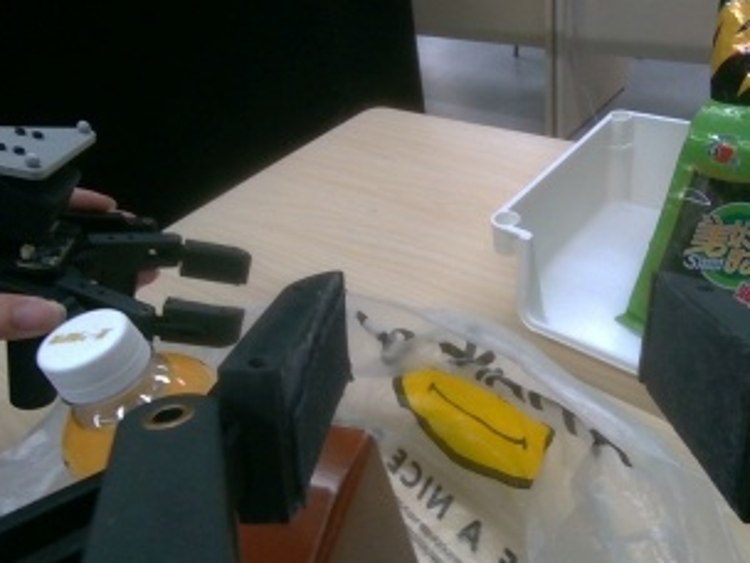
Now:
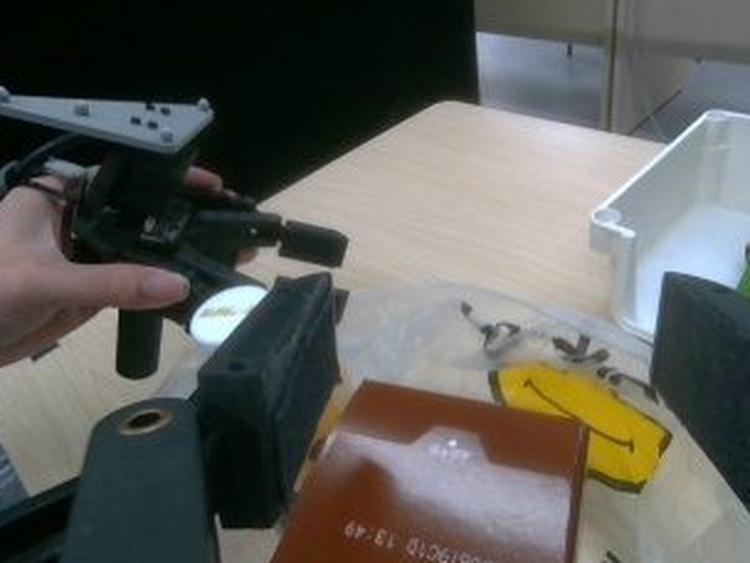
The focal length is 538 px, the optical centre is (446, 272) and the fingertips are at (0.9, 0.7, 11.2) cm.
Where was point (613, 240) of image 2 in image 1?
[513, 242]
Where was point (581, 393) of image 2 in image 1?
[479, 395]
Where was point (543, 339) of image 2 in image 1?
[432, 344]
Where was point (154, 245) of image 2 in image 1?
[29, 273]
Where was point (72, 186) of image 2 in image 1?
out of view
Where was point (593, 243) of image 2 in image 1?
[497, 245]
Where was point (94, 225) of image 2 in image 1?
out of view
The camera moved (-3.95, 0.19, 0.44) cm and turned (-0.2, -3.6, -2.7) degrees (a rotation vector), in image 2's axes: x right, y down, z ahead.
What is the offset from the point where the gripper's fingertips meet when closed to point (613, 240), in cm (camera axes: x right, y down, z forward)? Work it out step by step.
Match in image 1: (513, 242)
Lens distortion: small
Corrected for the turn = (513, 242) rotated by (0.2, 3.6, 2.7) degrees = (549, 244)
Parallax in x = 549 - 613 = -64 px
Pixels from centre = 549 - 446 = 103 px
Depth = (focal length * move right - pixels from centre * move ahead) / parallax = (538 * (-3.95) - 103 * 0.44) / (-64) = (-2125.1 - 45.32) / (-64) = -2170.42 / (-64) = 33.9 cm
Right of the camera = (x - centre x) * depth / focal length = (613 - 446) * 33.9 / 538 = 10.5 cm
Down from the camera = (y - centre y) * depth / focal length = (240 - 272) * 33.9 / 538 = -2.0 cm
Offset = (right, down, depth) - fingertips = (10.5, -2.0, 33.9) - (0.9, 0.7, 11.2) = (9.6, -2.7, 22.7) cm
Between the fingers? no
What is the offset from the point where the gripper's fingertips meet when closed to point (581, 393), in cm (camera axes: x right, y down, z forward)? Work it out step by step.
Match in image 1: (479, 395)
Lens distortion: small
Corrected for the turn = (479, 395) rotated by (0.2, 3.6, 2.7) degrees = (507, 396)
Parallax in x = 507 - 581 = -74 px
Pixels from centre = 507 - 446 = 61 px
Depth = (focal length * move right - pixels from centre * move ahead) / parallax = (538 * (-3.95) - 61 * 0.44) / (-74) = (-2125.1 - 26.84) / (-74) = -2151.94 / (-74) = 29.1 cm
Right of the camera = (x - centre x) * depth / focal length = (581 - 446) * 29.1 / 538 = 7.3 cm
Down from the camera = (y - centre y) * depth / focal length = (393 - 272) * 29.1 / 538 = 6.5 cm
Offset = (right, down, depth) - fingertips = (7.3, 6.5, 29.1) - (0.9, 0.7, 11.2) = (6.4, 5.8, 17.9) cm
Between the fingers? no
